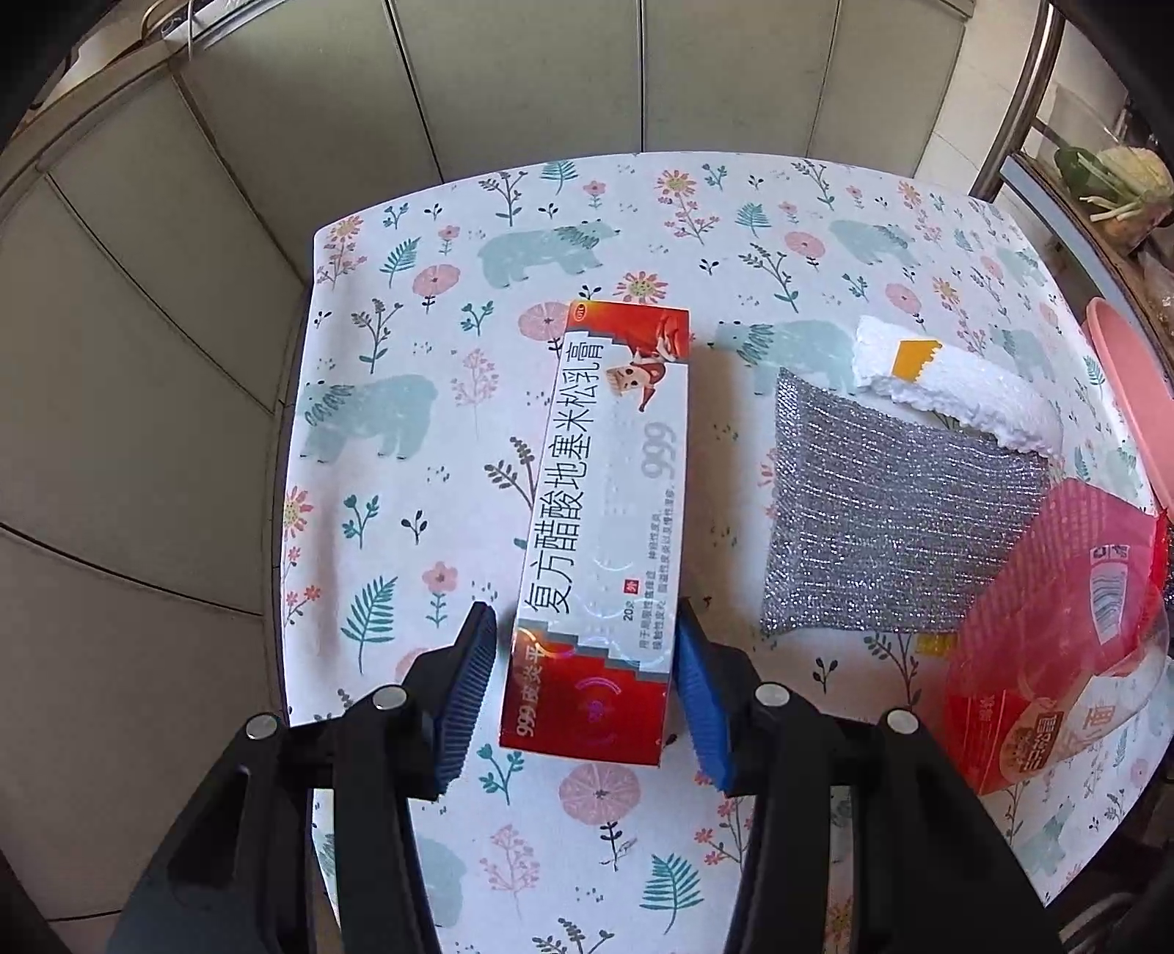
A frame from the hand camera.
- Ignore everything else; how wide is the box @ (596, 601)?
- I'd estimate 3.8 centimeters.
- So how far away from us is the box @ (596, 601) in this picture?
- It's roughly 10.9 centimeters from the lens.
